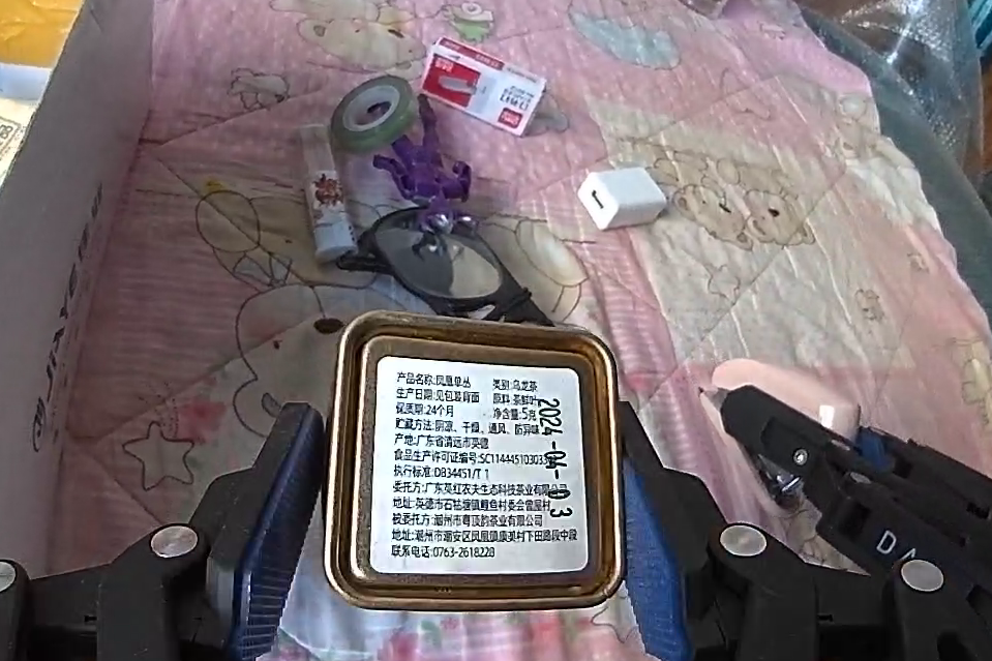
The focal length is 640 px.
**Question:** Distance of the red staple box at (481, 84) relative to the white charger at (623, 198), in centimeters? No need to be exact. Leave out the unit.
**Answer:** 10

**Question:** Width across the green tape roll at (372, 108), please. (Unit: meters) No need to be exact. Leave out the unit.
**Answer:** 0.05

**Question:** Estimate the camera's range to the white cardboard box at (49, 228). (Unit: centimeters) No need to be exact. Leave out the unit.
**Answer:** 16

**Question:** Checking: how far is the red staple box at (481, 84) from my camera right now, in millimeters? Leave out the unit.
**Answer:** 364

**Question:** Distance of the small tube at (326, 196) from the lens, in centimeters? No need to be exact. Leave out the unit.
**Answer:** 30

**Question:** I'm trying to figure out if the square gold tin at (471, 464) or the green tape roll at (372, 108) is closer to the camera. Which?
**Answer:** square gold tin

